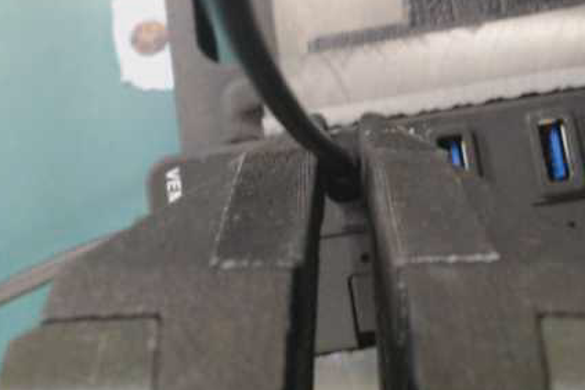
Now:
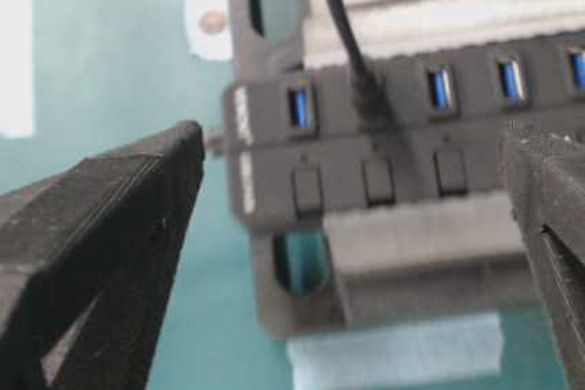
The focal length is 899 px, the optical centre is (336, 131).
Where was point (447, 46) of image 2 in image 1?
[465, 100]
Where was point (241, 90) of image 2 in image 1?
[175, 172]
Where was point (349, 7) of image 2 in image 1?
[324, 41]
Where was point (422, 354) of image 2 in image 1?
out of view
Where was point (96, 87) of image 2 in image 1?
out of view
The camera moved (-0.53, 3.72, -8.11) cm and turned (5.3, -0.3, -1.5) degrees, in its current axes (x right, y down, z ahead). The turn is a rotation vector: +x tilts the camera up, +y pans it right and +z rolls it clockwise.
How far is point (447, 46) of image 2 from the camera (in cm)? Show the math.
In image 1: (465, 100)
Lens distortion: small
Corrected for the turn = (465, 100) rotated by (-5.3, 0.3, 1.5) degrees = (470, 187)
Disparity in y = 187 - 46 = 141 px
Pixels from centre = 187 - 131 = 56 px
Depth = (focal length * move down - pixels from centre * move ahead) / disparity = (899 * 3.72 - 56 * (-8.11)) / 141 = (3344.28 - (-454.16)) / 141 = 3798.44 / 141 = 26.9 cm
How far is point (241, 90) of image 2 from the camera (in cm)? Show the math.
In image 1: (175, 172)
Lens distortion: small
Corrected for the turn = (175, 172) rotated by (-5.3, 0.3, 1.5) degrees = (176, 252)
Disparity in y = 252 - 90 = 162 px
Pixels from centre = 252 - 131 = 121 px
Depth = (focal length * move down - pixels from centre * move ahead) / disparity = (899 * 3.72 - 121 * (-8.11)) / 162 = (3344.28 - (-981.31)) / 162 = 4325.59 / 162 = 26.7 cm
